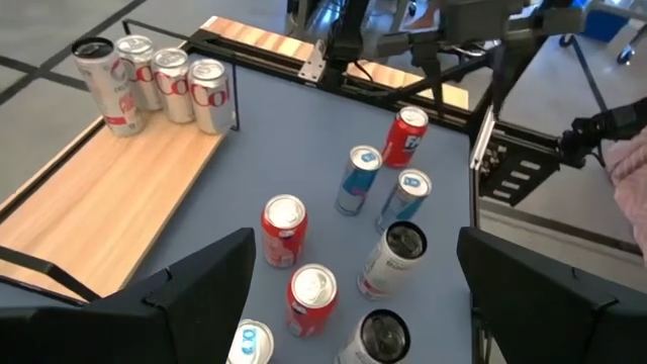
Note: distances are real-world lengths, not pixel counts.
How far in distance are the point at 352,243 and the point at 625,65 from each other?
13.549 feet

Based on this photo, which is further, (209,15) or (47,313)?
(209,15)

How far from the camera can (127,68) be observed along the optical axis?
0.545m

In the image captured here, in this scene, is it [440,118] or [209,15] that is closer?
[440,118]

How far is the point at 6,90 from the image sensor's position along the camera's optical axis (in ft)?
5.673

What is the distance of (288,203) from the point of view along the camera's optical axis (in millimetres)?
456

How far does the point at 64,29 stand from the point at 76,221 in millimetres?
2380

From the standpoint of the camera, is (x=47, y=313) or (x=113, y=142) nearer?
(x=47, y=313)

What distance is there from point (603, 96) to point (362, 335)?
350.7 cm

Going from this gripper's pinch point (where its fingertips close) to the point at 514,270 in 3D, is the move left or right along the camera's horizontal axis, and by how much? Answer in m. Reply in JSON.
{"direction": "right", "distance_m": 0.035}

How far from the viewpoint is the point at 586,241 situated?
1.793 m

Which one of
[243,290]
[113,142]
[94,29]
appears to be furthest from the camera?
[94,29]

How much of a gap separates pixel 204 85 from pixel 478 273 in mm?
535

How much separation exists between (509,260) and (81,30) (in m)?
2.856

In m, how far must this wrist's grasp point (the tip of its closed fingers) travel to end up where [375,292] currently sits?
0.416

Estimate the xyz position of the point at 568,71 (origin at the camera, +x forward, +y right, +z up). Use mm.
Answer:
(2974, 2225, 1048)

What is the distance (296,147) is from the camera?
69.5 centimetres

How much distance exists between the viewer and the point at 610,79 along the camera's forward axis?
2.991 m

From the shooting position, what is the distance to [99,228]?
47.6cm

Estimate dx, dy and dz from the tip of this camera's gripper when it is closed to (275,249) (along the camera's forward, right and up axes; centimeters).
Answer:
(36.5, -8.4, -7.4)

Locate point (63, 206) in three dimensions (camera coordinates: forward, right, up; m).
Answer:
(0.485, -0.395, -0.032)

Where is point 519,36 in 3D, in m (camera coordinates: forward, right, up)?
(0.343, 0.204, 0.157)

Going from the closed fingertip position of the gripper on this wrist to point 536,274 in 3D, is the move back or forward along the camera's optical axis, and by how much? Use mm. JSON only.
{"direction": "back", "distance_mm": 38}

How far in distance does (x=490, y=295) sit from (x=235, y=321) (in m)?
0.070

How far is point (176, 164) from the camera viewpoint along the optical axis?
56.4 cm

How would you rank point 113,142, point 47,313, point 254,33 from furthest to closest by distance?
point 254,33
point 113,142
point 47,313

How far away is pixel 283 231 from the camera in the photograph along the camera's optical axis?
0.436m
